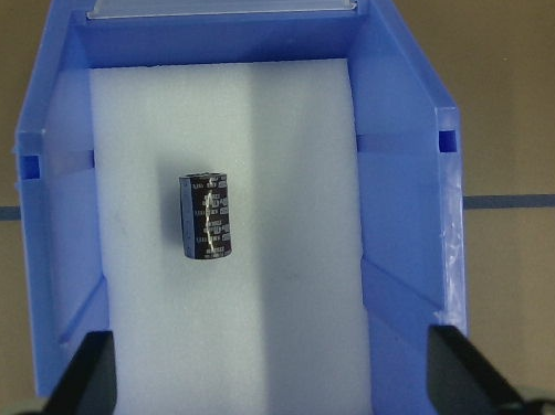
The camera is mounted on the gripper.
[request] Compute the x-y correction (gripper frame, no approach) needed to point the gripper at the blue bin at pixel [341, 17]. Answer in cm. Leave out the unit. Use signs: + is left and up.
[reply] (-5.6, 12.6)
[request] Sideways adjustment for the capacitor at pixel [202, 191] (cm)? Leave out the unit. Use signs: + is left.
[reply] 2.9
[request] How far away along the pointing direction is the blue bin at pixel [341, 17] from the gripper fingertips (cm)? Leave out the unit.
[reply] 16.4
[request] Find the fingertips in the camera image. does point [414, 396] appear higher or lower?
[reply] lower
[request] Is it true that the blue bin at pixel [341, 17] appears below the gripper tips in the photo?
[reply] no
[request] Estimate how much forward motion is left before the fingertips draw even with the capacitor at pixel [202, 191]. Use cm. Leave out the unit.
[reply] 15.8
